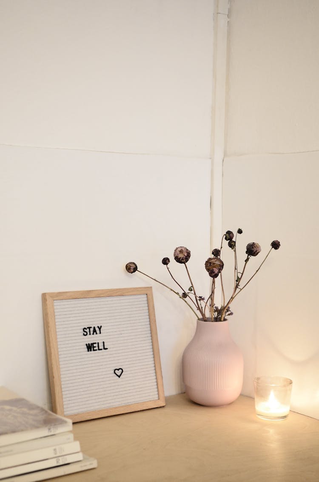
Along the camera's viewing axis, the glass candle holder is 5.6 ft out.
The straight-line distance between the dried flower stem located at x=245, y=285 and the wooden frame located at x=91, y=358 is 1.2 ft.
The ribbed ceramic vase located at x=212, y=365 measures 0.4 ft across.
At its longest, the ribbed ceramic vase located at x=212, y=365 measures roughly 0.6 ft.
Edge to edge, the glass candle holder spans 0.2 ft.
